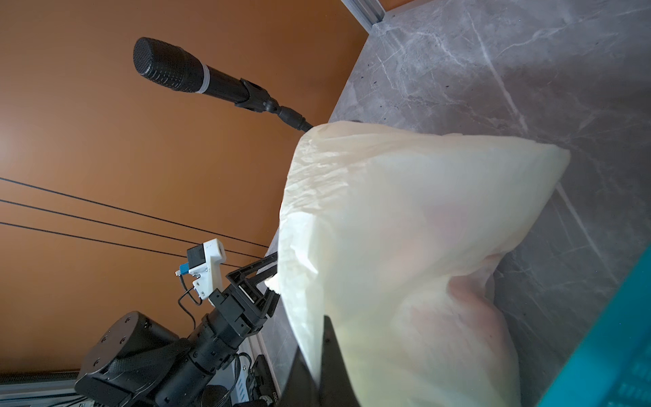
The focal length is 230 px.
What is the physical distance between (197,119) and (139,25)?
0.163 meters

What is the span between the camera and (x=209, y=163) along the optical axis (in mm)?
523

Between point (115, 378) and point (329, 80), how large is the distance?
2.026ft

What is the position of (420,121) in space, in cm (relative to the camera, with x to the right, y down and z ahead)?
(15.8, -11.4, 35.5)

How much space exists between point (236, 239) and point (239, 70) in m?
0.382

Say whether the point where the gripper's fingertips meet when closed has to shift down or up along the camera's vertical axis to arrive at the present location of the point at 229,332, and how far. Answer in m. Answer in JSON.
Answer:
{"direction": "down", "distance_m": 0.103}

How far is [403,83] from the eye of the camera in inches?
16.09

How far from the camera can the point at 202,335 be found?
0.284m

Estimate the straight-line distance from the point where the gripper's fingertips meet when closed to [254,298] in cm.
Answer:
22.2

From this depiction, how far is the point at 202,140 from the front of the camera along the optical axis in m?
0.502

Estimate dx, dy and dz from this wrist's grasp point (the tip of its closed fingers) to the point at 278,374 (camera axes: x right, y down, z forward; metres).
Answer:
(-0.076, 0.251, 0.327)

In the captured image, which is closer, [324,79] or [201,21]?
[201,21]

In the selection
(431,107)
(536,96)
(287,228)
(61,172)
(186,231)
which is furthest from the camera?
(186,231)

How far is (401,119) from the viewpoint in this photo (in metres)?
0.386

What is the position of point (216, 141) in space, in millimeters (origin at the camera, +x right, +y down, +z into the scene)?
(-230, -122, 514)

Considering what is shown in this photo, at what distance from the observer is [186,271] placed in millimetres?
365

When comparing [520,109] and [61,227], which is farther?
[61,227]

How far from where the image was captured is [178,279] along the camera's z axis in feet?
1.904

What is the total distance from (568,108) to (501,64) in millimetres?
100

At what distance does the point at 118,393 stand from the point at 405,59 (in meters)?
0.594

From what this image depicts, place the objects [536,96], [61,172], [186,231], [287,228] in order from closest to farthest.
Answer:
1. [287,228]
2. [536,96]
3. [61,172]
4. [186,231]

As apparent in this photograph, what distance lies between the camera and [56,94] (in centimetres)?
38.2

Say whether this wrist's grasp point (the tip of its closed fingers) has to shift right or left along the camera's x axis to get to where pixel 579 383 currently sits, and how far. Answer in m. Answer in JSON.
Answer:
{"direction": "right", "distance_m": 0.121}

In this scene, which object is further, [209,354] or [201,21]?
[201,21]

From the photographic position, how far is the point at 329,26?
0.546 meters

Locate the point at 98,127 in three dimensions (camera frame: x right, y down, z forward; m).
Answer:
(-0.406, -0.125, 0.418)

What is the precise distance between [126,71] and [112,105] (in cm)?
6.4
